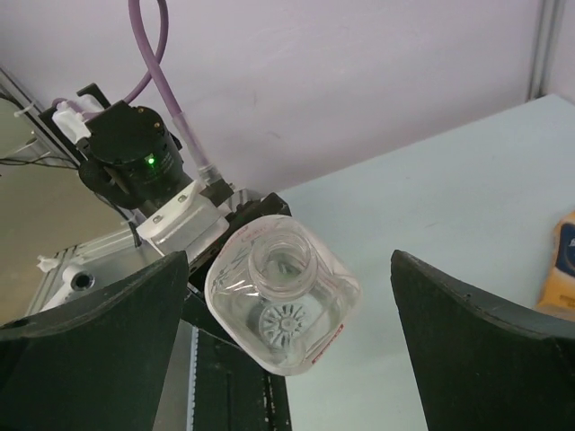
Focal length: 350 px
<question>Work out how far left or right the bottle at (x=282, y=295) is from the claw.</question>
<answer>3 millimeters to the left</answer>
